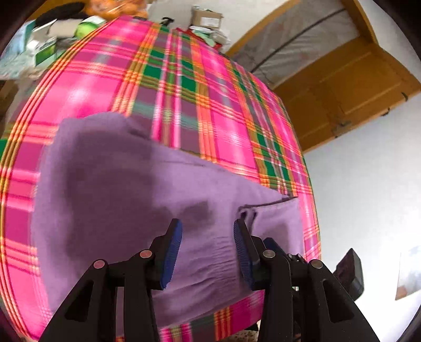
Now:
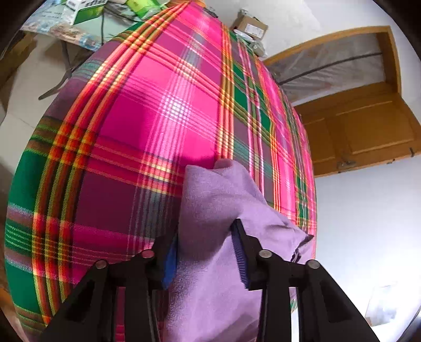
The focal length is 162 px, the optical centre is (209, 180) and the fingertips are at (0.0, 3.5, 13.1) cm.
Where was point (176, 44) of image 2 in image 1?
[88, 54]
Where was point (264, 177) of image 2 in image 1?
[180, 129]
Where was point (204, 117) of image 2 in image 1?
[102, 93]
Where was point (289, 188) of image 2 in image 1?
[237, 142]
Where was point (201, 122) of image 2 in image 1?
[98, 98]
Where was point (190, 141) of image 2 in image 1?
[83, 112]
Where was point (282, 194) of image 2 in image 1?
[222, 146]
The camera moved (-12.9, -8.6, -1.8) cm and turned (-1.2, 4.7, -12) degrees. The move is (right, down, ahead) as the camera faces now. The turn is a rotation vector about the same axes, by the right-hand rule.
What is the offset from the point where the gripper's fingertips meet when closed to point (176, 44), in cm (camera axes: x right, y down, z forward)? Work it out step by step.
Match in image 1: (88, 54)
Lens distortion: too large to triangulate
Estimated depth ≈ 15.4 cm
Right of the camera ≈ -4.4 cm
Down from the camera ≈ -18.0 cm
From the fingertips = (right, down, depth) - fingertips = (-4.4, -18.0, 15.4) - (0.0, 3.5, 13.1) = (-4.4, -21.5, 2.3) cm
Between the fingers? no
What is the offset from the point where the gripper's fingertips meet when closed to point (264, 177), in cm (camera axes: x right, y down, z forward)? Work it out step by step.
Match in image 1: (180, 129)
Lens distortion: small
Corrected for the turn = (180, 129) rotated by (1.2, -4.7, 12) degrees = (178, 118)
Parallax in x = 178 - 264 = -86 px
Pixels from centre = 178 - 209 = -31 px
Depth = (focal length × move right - pixels from centre × move ahead) / parallax = (162 × (-12.9) - (-31) × (-1.8)) / (-86) = (-2089.8 - 55.8) / (-86) = -2145.6 / (-86) = 24.9 cm
Right of the camera ≈ 8.8 cm
Down from the camera ≈ -0.5 cm
From the fingertips = (right, down, depth) - fingertips = (8.8, -0.5, 24.9) - (0.0, 3.5, 13.1) = (8.8, -4.0, 11.8) cm
Between the fingers? no
